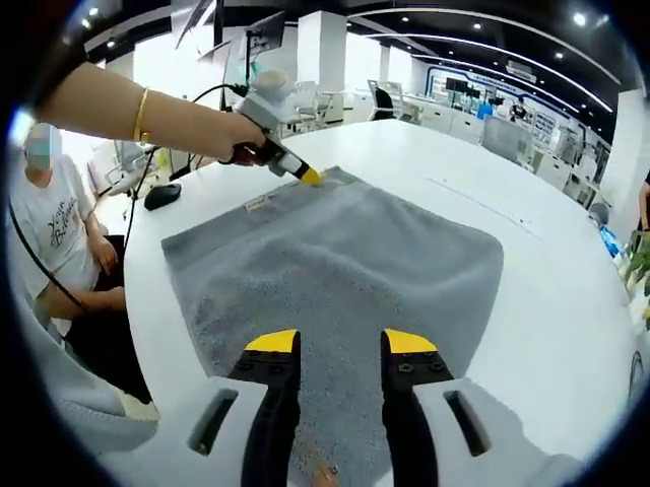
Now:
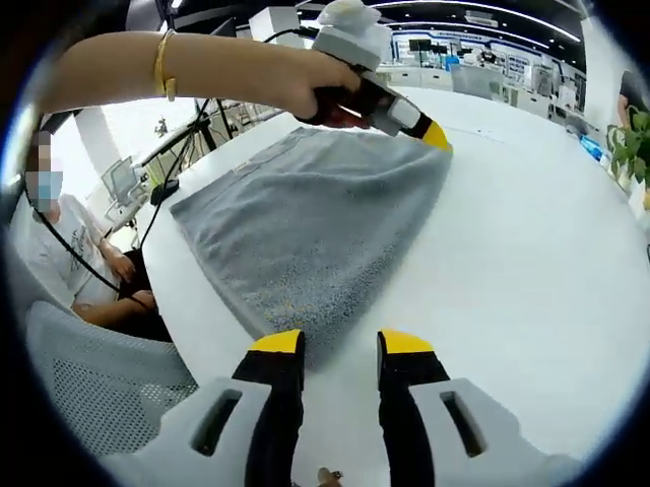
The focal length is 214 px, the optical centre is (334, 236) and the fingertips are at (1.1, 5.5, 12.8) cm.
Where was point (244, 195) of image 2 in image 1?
[256, 264]
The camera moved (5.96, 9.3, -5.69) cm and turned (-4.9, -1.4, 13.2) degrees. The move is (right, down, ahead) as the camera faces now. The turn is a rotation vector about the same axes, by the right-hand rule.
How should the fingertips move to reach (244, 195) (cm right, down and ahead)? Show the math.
In image 1: (256, 264)
Lens distortion: too large to triangulate
Depth ≈ 29.4 cm
Right of the camera ≈ -13.5 cm
Down from the camera ≈ -6.1 cm
From the fingertips = (right, down, depth) − fingertips = (-13.5, -6.1, 29.4) − (1.1, 5.5, 12.8) = (-14.6, -11.6, 16.6) cm
Between the fingers? no
